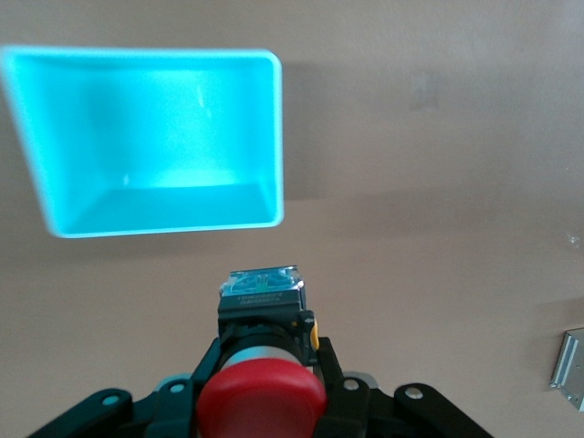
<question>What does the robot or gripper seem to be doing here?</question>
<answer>Possibly picking up or placing a small item</answer>
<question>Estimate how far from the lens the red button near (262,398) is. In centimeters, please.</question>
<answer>Approx. 9.5 cm</answer>
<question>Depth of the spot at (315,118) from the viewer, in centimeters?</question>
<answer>Approx. 28.6 cm</answer>
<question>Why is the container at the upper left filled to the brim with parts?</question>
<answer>It isn't filled with parts; the container looks empty.</answer>
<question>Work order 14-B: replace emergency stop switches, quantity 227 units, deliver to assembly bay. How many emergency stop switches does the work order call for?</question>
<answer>The work order calls for 227 units.</answer>
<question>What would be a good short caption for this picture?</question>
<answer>Wrist-camera view of a blue bin and a red-topped device</answer>
